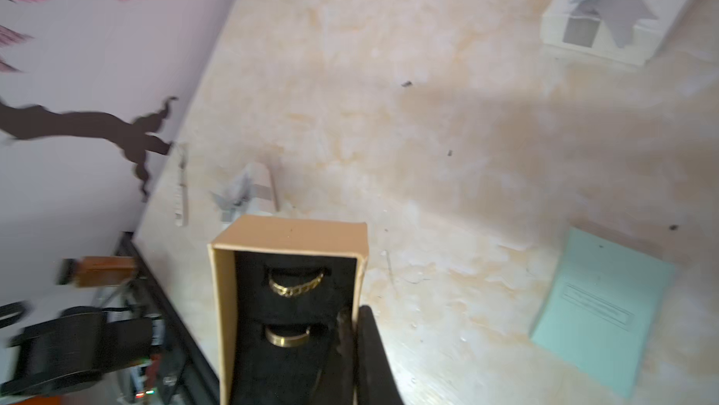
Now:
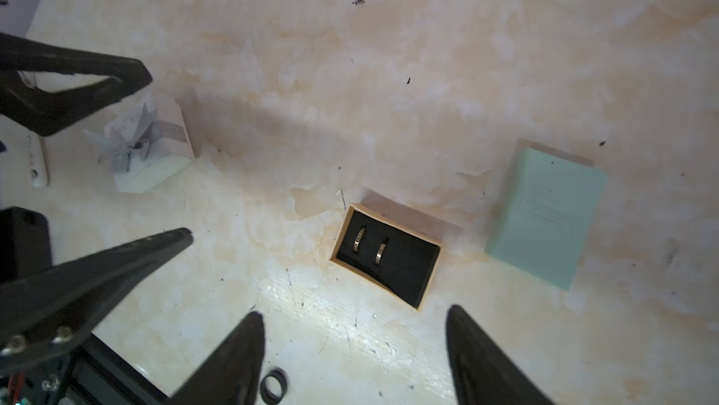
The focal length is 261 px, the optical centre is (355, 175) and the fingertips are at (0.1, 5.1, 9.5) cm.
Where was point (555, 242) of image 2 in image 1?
[609, 338]
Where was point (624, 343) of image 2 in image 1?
out of view
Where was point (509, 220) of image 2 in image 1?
[552, 306]
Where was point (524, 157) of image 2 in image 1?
[568, 237]
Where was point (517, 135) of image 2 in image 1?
[565, 212]
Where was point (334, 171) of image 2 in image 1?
[381, 233]
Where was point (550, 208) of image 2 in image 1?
[600, 298]
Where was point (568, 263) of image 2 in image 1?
[628, 366]
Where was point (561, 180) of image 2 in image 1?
[612, 267]
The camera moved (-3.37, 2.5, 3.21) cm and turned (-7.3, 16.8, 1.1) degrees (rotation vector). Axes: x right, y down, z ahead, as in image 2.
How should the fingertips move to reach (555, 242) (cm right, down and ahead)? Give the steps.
Match in image 1: (609, 338)
Lens distortion: small
Corrected for the turn = (609, 338) rotated by (7.3, -16.8, -1.1) degrees = (483, 267)
Shift in x = 483 - 555 = -72 px
Pixels from centre = 483 - 355 = 128 px
Depth = (focal length · move right - pixels from centre · move ahead) / shift = (261 · (-3.37) - 128 · 3.21) / (-72) = (-879.57 - 410.88) / (-72) = -1290.45 / (-72) = 17.9 cm
Right of the camera ≈ 13.8 cm
Down from the camera ≈ 4.3 cm
From the fingertips = (right, down, depth) - fingertips = (13.8, 4.3, 17.9) - (0.1, 5.1, 9.5) = (13.7, -0.8, 8.4) cm
Between the fingers? no
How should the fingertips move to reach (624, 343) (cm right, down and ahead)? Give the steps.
Match in image 1: out of view, so can't triangulate
Depth ≈ 17.5 cm
Right of the camera ≈ 18.1 cm
Down from the camera ≈ 10.6 cm
From the fingertips = (right, down, depth) - fingertips = (18.1, 10.6, 17.5) - (0.1, 5.1, 9.5) = (18.0, 5.5, 8.0) cm
Between the fingers? no
